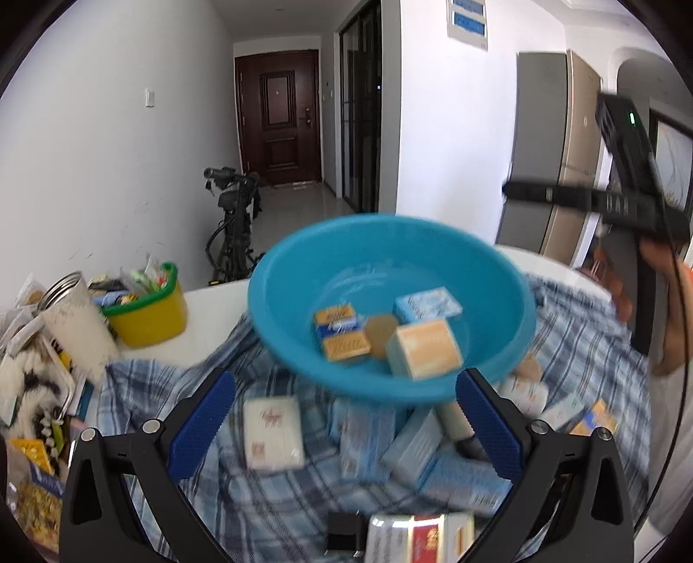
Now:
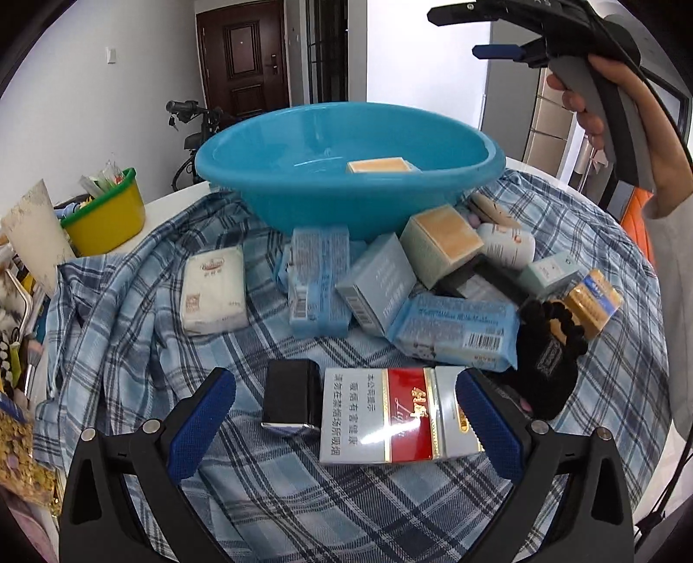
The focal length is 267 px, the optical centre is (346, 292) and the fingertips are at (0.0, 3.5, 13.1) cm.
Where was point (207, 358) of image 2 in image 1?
[271, 492]
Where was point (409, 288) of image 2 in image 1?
[436, 446]
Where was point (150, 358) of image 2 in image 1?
[219, 486]
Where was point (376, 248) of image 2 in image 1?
[416, 425]
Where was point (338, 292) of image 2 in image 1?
[383, 462]
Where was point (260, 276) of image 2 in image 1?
[312, 422]
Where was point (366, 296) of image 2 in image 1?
[404, 467]
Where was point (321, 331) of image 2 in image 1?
[365, 480]
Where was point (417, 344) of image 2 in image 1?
[436, 497]
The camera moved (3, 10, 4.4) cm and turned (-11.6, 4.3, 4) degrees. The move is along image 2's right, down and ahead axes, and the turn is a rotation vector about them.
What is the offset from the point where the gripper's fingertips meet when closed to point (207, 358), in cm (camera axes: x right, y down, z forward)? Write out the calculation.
Same point in image 1: (271, 492)
Lens distortion: too large to triangulate
Estimated depth ≈ 17.6 cm
Right of the camera ≈ -10.4 cm
Down from the camera ≈ 5.0 cm
From the fingertips = (right, down, depth) − fingertips = (-10.4, 5.0, 17.6) − (0.0, 3.5, 13.1) = (-10.4, 1.5, 4.5) cm
Between the fingers? no
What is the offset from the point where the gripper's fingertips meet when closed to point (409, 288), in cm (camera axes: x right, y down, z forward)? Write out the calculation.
Same point in image 1: (436, 446)
Lens distortion: too large to triangulate
Estimated depth ≈ 20.5 cm
Right of the camera ≈ 5.0 cm
Down from the camera ≈ -0.3 cm
From the fingertips = (right, down, depth) − fingertips = (5.0, -0.3, 20.5) − (0.0, 3.5, 13.1) = (5.0, -3.8, 7.4) cm
Between the fingers? no
